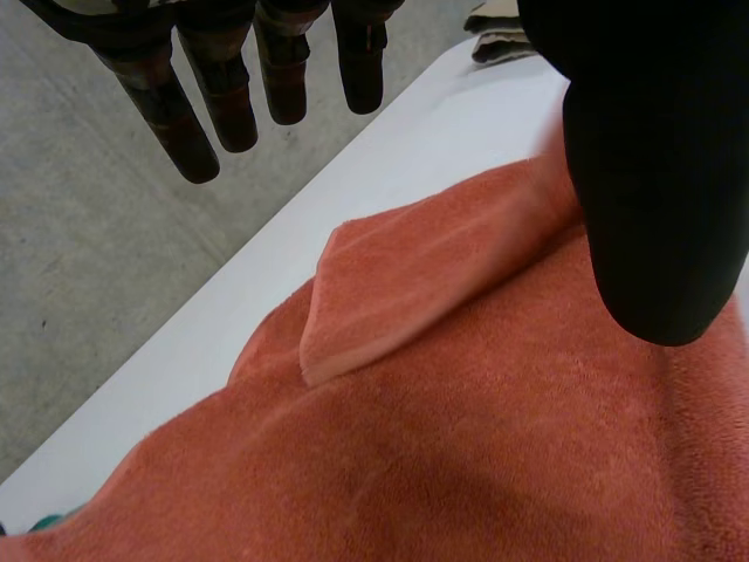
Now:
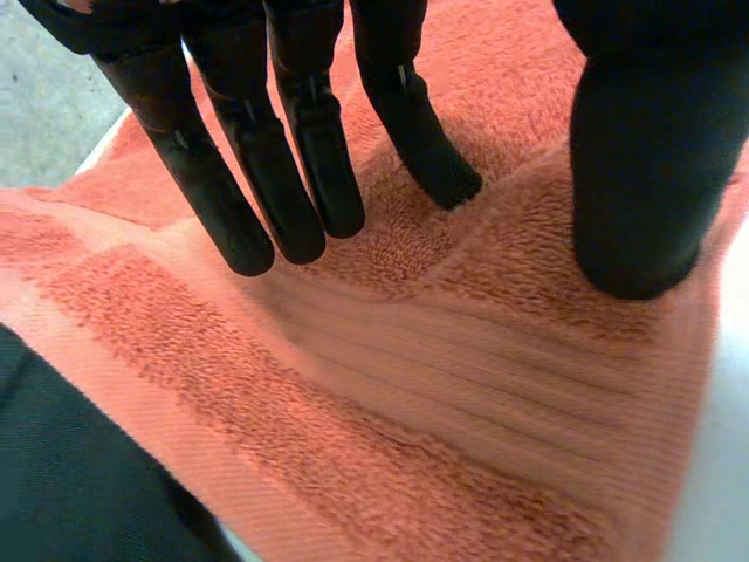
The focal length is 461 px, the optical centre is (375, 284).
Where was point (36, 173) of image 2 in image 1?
[38, 411]
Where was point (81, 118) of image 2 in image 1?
[96, 356]
